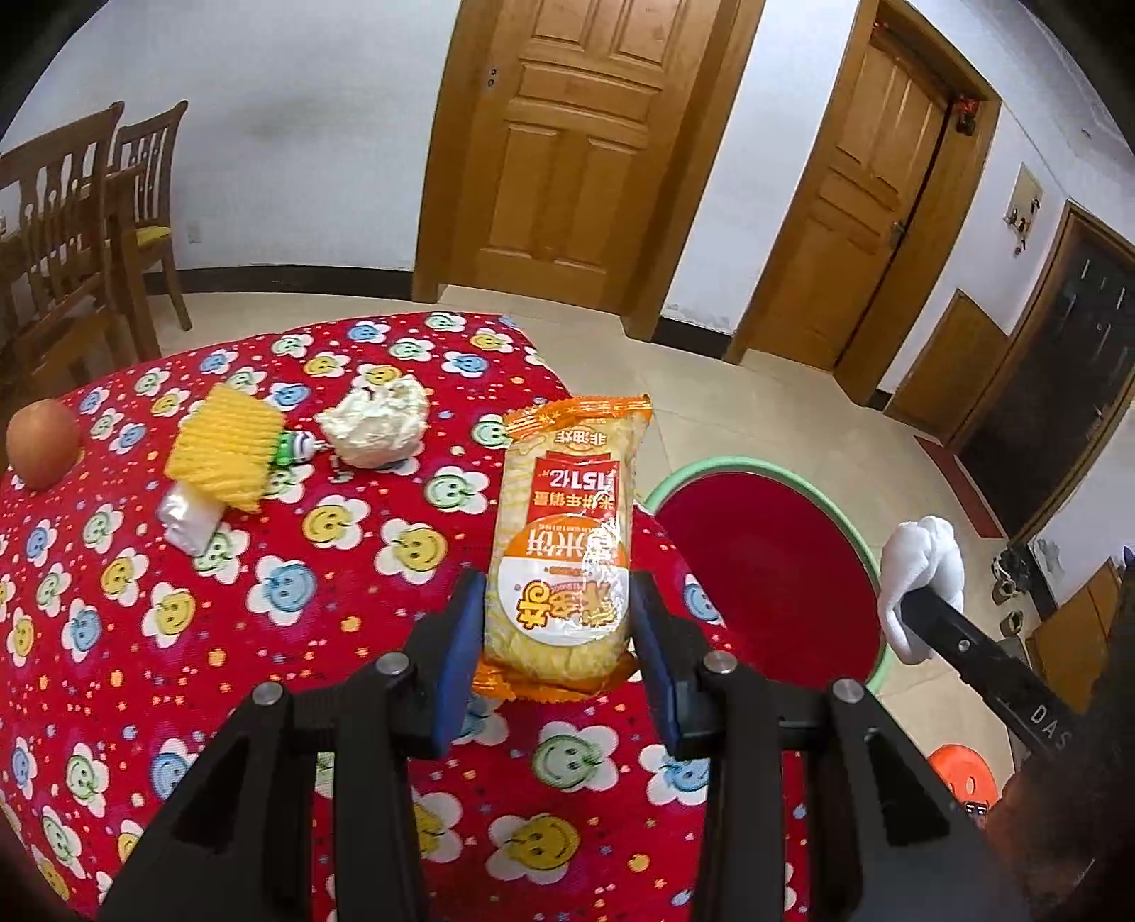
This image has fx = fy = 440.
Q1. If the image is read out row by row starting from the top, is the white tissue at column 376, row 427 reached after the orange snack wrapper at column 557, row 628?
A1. no

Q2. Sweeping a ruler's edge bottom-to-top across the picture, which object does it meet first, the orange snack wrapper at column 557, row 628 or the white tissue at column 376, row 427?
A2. the orange snack wrapper

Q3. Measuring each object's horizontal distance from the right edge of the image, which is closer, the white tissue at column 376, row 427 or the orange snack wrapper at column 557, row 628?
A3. the orange snack wrapper

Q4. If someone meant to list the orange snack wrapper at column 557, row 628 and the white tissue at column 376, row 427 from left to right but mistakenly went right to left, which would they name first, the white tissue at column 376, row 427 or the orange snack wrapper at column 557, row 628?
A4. the orange snack wrapper

